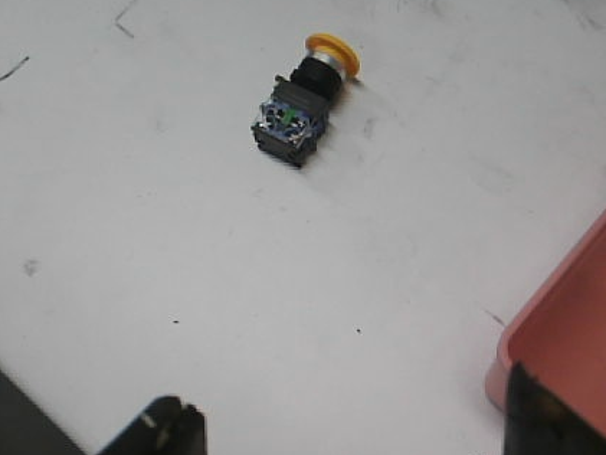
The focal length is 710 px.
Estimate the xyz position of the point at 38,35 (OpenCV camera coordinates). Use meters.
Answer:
(-0.178, -0.129, 0.494)

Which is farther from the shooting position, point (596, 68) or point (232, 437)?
point (596, 68)

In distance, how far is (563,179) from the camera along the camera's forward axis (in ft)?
1.431

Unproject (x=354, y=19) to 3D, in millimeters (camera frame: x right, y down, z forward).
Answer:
(36, -142, 488)

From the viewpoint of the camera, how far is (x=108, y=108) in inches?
18.57

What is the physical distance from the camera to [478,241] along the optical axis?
1.397ft

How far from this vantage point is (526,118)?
45.3 cm

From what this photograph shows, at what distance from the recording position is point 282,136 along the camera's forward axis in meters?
0.427

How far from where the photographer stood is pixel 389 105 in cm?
46.4

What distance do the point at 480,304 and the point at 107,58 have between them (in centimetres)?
29.2

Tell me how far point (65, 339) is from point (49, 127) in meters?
0.140

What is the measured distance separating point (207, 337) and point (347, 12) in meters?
0.241

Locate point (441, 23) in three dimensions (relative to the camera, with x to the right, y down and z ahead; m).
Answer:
(0.094, -0.138, 0.483)

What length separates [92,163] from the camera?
45.8cm

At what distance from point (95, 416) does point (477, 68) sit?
320 mm

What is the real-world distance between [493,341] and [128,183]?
242 millimetres

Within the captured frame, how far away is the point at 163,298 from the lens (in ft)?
1.388

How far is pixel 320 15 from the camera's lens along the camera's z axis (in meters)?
0.491

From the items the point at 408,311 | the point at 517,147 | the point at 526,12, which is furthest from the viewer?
the point at 526,12

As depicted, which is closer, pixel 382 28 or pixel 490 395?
pixel 490 395

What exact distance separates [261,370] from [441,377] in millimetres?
103

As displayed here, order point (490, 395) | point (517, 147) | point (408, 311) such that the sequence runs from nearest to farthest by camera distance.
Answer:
point (490, 395) → point (408, 311) → point (517, 147)

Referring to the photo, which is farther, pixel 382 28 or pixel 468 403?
pixel 382 28
